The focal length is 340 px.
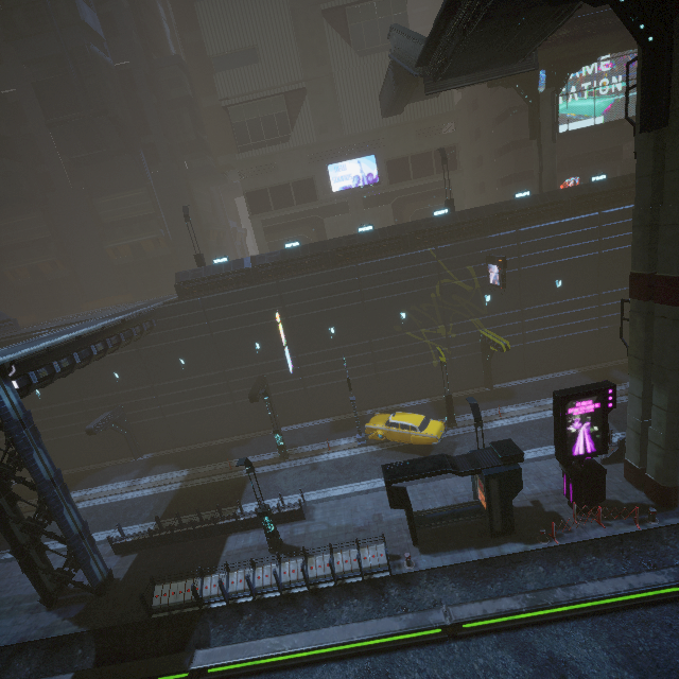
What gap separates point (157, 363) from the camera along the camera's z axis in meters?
27.1

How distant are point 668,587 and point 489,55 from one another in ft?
73.4

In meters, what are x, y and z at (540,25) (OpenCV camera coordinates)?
(7.93, -12.37, 13.39)

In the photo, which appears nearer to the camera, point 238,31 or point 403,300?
point 403,300

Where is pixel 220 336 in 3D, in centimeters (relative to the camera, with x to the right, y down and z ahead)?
(-929, -21, 2642)

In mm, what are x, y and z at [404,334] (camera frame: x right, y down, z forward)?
(5135, -376, 26719)

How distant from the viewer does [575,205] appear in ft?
81.6

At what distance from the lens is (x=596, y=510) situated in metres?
15.3

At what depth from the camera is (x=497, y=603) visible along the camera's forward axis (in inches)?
509

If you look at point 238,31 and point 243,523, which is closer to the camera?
point 243,523

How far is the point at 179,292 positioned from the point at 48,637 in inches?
788

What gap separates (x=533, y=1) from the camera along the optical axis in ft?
38.1

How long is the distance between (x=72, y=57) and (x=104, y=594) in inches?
1691

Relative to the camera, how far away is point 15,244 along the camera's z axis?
38.4m

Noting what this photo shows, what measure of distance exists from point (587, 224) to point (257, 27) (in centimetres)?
3560

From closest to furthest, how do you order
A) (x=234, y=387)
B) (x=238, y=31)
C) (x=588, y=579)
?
(x=588, y=579) → (x=234, y=387) → (x=238, y=31)

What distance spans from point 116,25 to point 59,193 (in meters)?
17.6

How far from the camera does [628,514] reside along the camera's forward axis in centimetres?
1488

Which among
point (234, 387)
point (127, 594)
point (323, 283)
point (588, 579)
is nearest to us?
point (588, 579)

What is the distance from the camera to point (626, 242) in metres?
25.2

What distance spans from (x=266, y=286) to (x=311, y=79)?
24752 mm

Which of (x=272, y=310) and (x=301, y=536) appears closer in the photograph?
(x=301, y=536)

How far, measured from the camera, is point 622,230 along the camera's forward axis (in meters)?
24.9
